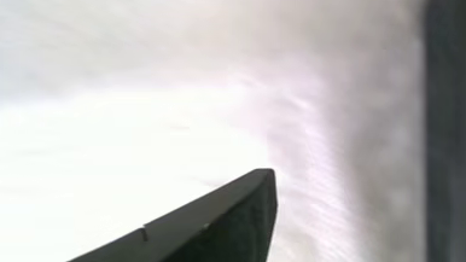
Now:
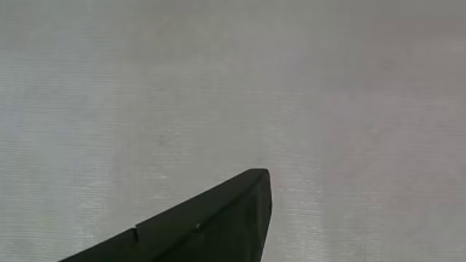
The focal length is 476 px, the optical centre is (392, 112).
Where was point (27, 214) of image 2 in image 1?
out of view
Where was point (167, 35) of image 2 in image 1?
out of view
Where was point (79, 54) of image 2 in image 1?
out of view
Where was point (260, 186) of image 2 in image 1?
on the gripper
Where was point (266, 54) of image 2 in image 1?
out of view
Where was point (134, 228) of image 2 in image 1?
on the gripper
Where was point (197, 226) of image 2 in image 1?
on the gripper
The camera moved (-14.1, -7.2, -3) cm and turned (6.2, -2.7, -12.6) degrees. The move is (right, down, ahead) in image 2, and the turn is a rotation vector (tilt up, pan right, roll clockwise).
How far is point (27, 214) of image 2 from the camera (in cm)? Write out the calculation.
Match in image 1: out of view, so can't triangulate
Depth by eye ~ 18.8 cm
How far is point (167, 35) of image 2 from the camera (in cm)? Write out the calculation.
Match in image 1: out of view, so can't triangulate
Depth by eye ~ 20.0 cm
